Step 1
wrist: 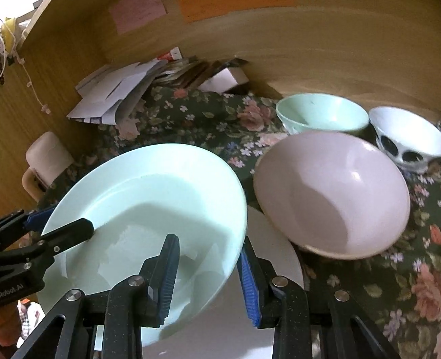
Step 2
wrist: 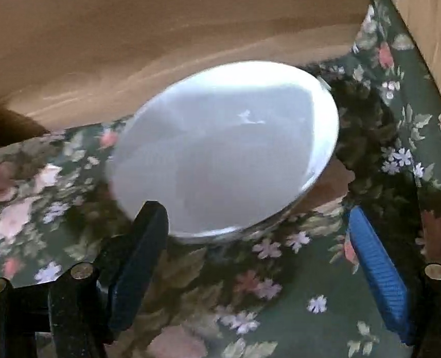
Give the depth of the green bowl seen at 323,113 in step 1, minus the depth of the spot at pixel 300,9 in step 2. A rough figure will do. 114 mm
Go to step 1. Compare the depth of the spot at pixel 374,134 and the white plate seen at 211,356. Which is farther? the spot at pixel 374,134
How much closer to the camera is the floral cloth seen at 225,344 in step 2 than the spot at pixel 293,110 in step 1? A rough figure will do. 169 mm
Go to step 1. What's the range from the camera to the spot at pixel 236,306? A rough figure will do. 156 mm
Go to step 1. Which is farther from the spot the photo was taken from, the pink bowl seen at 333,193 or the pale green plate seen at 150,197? the pink bowl
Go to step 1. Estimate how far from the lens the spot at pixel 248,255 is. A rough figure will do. 96 mm
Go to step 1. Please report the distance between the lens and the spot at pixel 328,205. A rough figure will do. 208 mm
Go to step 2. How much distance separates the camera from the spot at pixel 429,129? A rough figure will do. 138 mm
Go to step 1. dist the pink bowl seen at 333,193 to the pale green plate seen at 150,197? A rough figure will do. 193 mm
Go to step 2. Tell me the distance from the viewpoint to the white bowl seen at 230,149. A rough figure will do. 242 mm
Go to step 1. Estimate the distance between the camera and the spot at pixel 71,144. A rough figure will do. 385 mm
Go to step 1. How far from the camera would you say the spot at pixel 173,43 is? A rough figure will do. 364 mm
